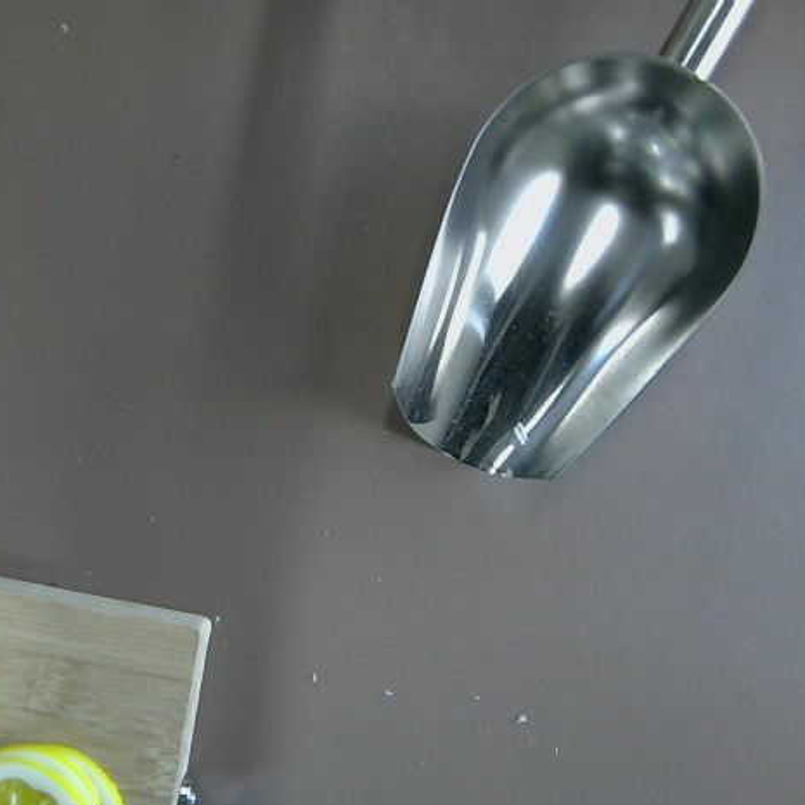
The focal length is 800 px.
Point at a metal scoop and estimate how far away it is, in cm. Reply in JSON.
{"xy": [601, 224], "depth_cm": 27.5}
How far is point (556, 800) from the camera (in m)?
0.31
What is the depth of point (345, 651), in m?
0.31
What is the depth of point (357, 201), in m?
0.30
